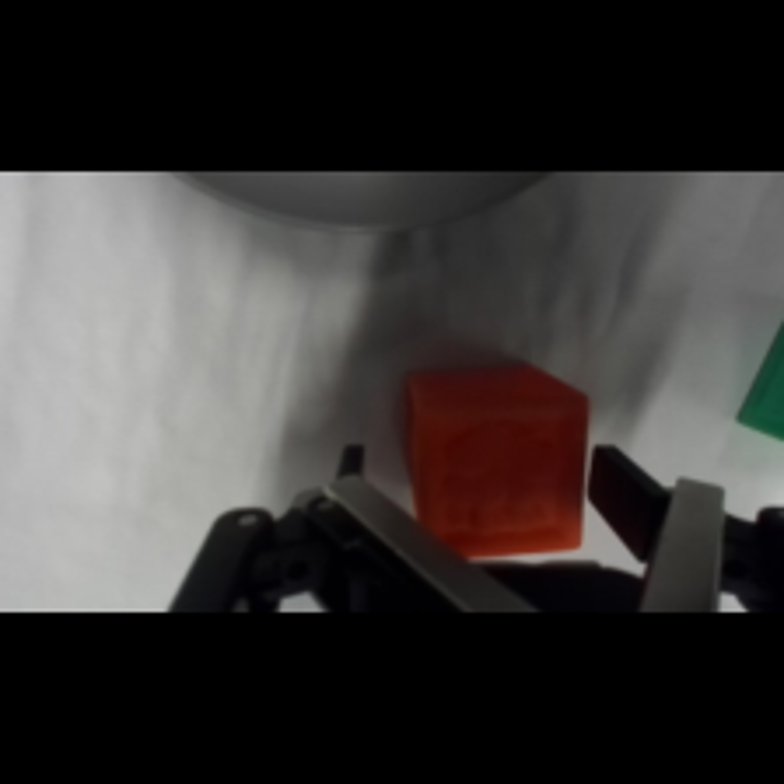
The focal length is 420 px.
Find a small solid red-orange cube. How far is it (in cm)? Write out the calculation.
Pixel: (495, 460)
Edges: (411, 466), (582, 457)
Size in the image = √((582 − 411)² + (466 − 457)²) = 171 px
Physical size ≈ 5.6 cm
Depth = focal length × physical size / size in the image = 420 × 5.6 / 171 = 13.8 cm
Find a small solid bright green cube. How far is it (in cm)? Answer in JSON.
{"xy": [764, 411], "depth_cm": 17.9}
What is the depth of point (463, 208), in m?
0.11
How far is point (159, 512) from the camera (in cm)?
19.3
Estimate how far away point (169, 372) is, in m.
0.18
